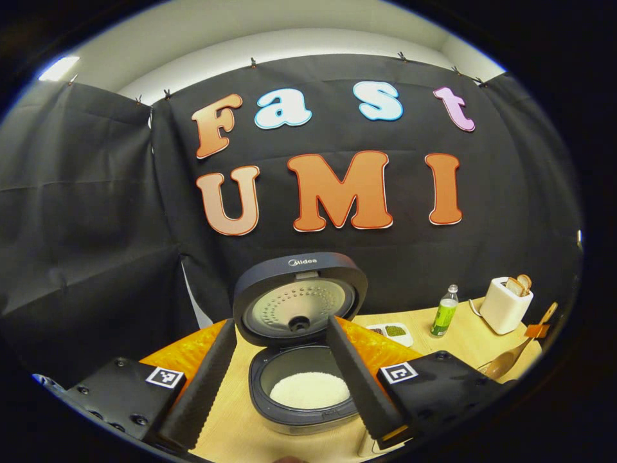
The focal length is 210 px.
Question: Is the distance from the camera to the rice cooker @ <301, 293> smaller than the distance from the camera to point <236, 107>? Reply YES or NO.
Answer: YES

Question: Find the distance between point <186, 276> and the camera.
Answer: ~92.5 cm

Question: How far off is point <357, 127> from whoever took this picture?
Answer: ~64.7 cm

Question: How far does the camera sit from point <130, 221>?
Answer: ~60.8 cm

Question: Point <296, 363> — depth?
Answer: ~35.6 cm

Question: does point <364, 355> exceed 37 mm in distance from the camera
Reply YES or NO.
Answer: YES

